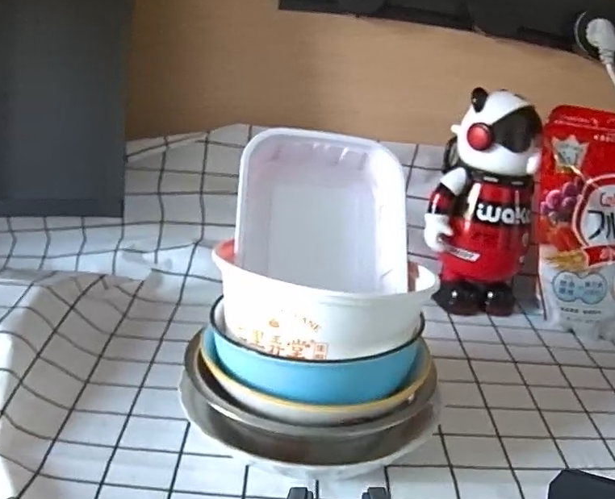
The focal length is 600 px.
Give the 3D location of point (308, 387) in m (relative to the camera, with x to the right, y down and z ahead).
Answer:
(0.001, 0.077, 0.335)

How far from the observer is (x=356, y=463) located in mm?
334

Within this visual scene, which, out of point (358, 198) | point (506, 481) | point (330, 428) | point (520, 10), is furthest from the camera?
point (520, 10)

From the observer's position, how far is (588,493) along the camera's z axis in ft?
0.464

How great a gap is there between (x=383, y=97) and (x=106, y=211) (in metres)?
0.324

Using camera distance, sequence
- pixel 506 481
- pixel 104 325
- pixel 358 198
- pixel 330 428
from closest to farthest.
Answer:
1. pixel 330 428
2. pixel 506 481
3. pixel 358 198
4. pixel 104 325

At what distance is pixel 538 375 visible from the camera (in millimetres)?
523

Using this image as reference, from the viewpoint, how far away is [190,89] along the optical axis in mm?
664

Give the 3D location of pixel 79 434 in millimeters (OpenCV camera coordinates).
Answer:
(-164, 127, 396)

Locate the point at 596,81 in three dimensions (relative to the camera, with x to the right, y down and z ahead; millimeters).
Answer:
(341, -216, 652)

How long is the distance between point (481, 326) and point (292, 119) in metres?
0.307

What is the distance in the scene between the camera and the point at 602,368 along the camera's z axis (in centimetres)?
54.6

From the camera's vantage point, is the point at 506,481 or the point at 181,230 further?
the point at 181,230

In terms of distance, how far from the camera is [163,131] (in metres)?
0.675

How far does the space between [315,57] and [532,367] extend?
0.401m

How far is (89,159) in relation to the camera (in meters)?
0.570

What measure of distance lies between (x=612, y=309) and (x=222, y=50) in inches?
20.06

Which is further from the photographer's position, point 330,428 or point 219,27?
point 219,27

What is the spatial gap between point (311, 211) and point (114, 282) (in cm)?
26.8

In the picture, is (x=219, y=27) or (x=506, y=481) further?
(x=219, y=27)

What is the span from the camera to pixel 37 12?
53.3 cm

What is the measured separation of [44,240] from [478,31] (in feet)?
1.786

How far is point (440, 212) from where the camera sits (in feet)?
1.955
